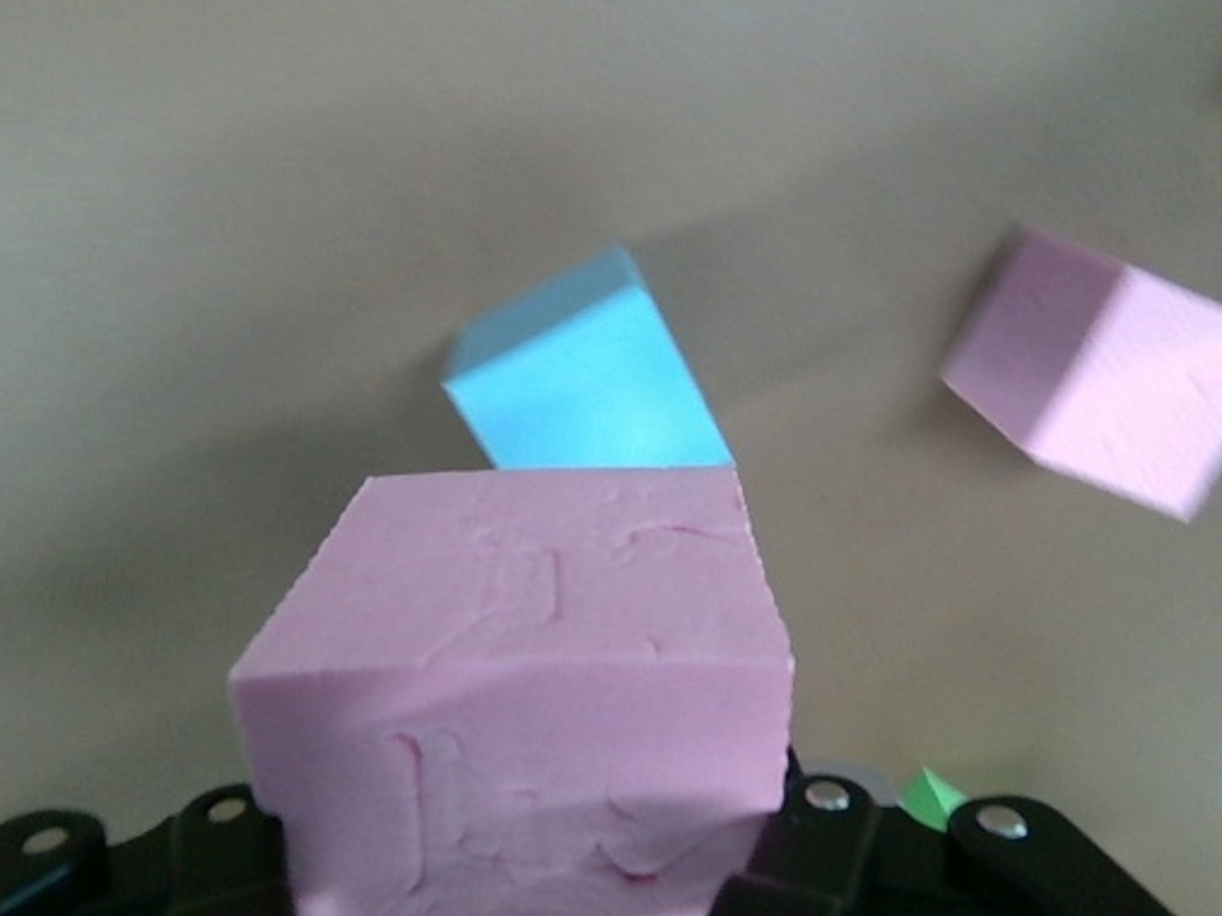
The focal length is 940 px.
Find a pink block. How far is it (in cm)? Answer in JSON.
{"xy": [509, 700], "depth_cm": 10.0}
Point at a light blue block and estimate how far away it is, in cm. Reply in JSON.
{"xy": [570, 377], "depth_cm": 25.1}
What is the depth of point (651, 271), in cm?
30.6
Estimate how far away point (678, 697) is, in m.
0.100
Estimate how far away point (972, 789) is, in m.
0.391
